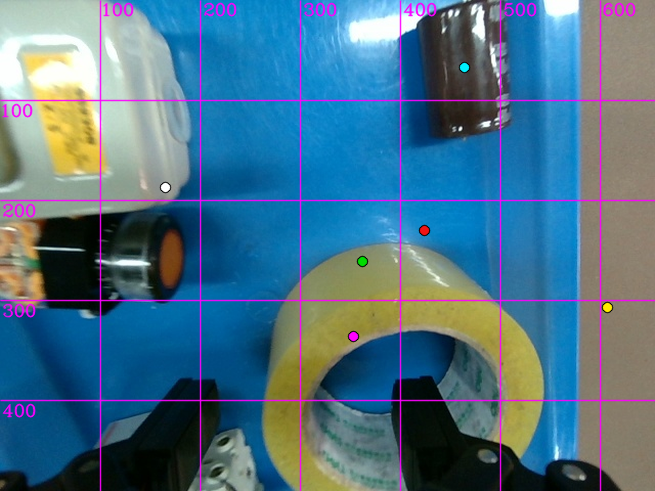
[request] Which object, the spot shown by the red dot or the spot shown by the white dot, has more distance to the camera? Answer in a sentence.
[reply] Comparing the spot shown by the white dot and the spot shown by the red dot, the more distant object is the spot shown by the red dot.
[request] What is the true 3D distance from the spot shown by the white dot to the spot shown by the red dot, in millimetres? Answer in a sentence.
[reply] The distance from the spot shown by the white dot to the spot shown by the red dot is 108 mm.
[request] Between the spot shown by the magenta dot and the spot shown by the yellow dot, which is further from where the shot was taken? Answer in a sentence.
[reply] Checking the spot shown by the yellow dot against the spot shown by the magenta dot, the farther from the camera turns out to be the spot shown by the yellow dot.
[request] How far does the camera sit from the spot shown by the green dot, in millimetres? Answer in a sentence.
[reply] From the look of it, the spot shown by the green dot is 164 mm from the camera.
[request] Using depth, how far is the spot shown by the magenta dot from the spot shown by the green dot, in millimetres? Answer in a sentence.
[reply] The estimated distance from the spot shown by the green dot to the spot shown by the magenta dot is 35 mm.
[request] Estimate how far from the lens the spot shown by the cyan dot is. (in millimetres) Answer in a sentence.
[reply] In camera coordinates, the spot shown by the cyan dot has a depth of 134 mm.
